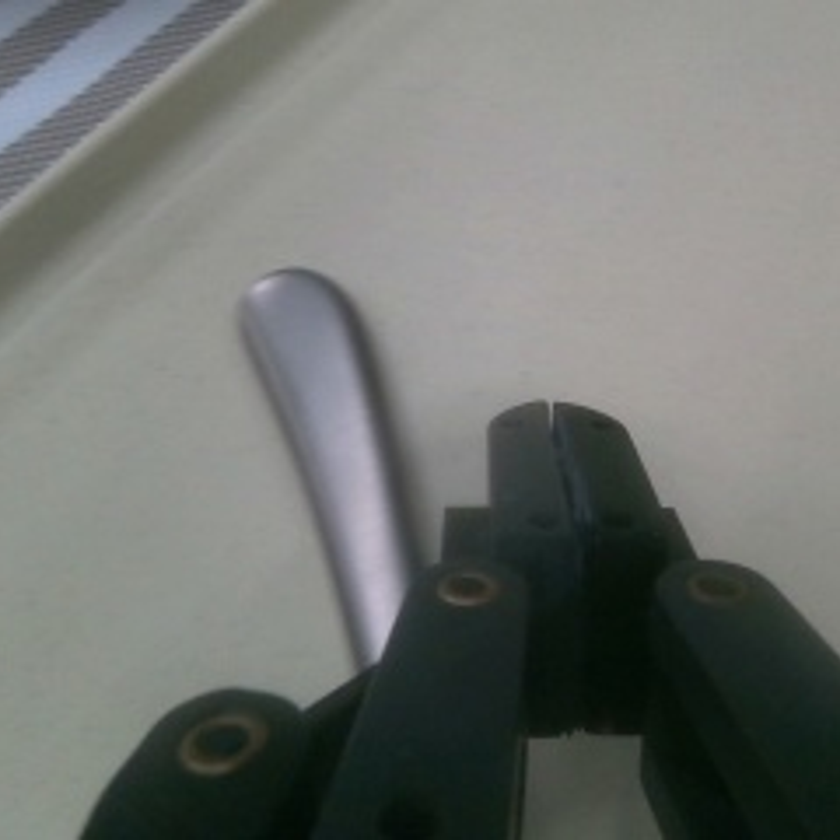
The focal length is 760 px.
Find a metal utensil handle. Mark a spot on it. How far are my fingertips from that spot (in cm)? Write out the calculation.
Where the fingertips would meet: pixel (541, 470), depth ≈ 11.4 cm
Metal utensil handle: pixel (323, 421), depth ≈ 11.9 cm
Forward = object depth - fingertip depth = 11.9 - 11.4 = 0.5 cm
Right of the fingertips ≈ -3.3 cm
Down from the fingertips ≈ -0.7 cm
Total distance = sqrt(forward^2 + right^2 + down^2) = sqrt(0.5^2 + (-3.3)^2 + (-0.7)^2) = 3.4 cm
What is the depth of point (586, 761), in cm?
9.7
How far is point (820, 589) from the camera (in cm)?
11.2
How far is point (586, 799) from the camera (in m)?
0.096
